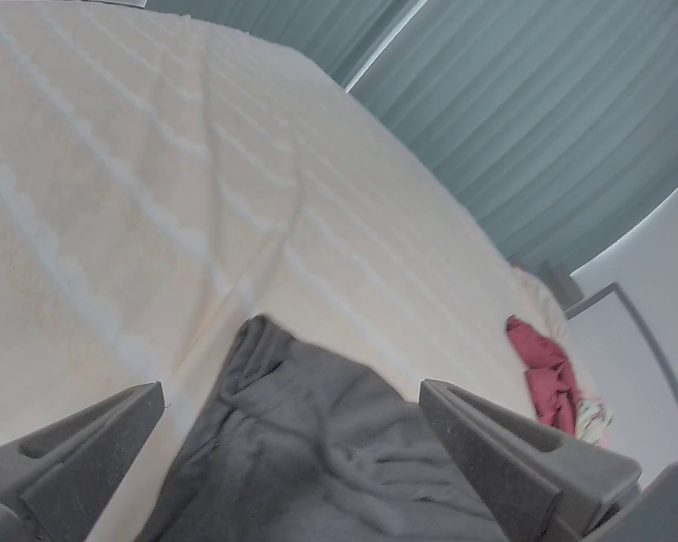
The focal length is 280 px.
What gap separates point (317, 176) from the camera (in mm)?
373

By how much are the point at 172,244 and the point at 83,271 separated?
6.0 cm

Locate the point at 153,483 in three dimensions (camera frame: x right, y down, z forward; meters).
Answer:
(-0.077, 0.097, 0.089)

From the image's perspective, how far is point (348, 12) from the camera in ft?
3.762

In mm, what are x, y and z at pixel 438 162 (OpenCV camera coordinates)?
(574, -594, 1494)

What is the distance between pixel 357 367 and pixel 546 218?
1.883 meters

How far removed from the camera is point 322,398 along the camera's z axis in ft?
0.568

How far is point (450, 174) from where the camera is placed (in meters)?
1.516

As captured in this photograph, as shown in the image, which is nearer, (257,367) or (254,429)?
(254,429)

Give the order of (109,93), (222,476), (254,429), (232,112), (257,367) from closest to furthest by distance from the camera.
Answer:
(222,476), (254,429), (257,367), (109,93), (232,112)

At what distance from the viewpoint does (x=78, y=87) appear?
0.155 metres

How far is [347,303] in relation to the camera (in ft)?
0.866

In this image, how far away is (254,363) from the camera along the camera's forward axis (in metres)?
0.157

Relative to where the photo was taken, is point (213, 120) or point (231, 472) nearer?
point (231, 472)

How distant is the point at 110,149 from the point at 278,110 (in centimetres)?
33.4

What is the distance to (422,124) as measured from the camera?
1.399 metres

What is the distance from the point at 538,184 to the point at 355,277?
170.0 cm

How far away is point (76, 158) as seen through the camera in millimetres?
132

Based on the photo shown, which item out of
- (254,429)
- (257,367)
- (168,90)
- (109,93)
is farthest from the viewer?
(168,90)

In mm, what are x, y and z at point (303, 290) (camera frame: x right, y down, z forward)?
(-29, 16, 231)

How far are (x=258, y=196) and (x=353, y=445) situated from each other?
22.4 cm

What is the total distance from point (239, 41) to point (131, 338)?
0.803 m

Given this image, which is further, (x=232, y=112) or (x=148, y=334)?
(x=232, y=112)
